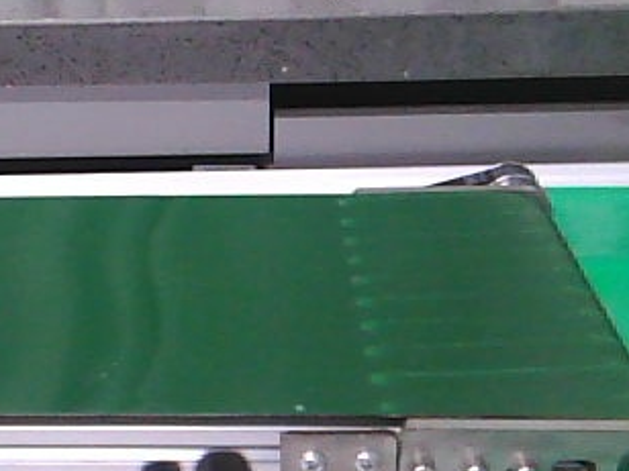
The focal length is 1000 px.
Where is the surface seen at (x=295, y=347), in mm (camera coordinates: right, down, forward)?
(-6, 36, 324)

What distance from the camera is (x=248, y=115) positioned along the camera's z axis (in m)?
0.60

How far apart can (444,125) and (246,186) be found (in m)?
0.12

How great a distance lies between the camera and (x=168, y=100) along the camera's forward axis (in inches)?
23.33

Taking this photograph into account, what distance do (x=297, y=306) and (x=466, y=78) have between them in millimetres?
279

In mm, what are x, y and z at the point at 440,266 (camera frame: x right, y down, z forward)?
(45, 11, 373)

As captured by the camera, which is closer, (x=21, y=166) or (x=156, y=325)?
(x=156, y=325)

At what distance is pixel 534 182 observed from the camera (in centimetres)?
43.8

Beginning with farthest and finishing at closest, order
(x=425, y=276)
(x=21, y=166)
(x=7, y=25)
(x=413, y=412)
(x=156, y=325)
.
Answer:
(x=21, y=166)
(x=7, y=25)
(x=425, y=276)
(x=156, y=325)
(x=413, y=412)

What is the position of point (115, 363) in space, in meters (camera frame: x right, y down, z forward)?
(-0.063, 0.041, 0.313)

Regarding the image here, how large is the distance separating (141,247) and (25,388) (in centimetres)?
9.4

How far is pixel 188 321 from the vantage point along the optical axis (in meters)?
0.34

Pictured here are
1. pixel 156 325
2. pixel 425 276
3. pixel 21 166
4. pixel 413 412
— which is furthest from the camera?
pixel 21 166

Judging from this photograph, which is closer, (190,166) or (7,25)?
(7,25)

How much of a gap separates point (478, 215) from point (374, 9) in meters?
0.21

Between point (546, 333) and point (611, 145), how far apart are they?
0.32 metres

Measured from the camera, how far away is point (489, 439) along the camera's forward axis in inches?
11.43

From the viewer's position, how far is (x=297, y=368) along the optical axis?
31.4cm

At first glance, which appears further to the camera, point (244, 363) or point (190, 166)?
point (190, 166)

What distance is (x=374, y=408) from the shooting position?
0.974ft

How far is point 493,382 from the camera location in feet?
1.02

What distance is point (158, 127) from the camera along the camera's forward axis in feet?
1.98

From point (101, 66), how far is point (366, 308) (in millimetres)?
289
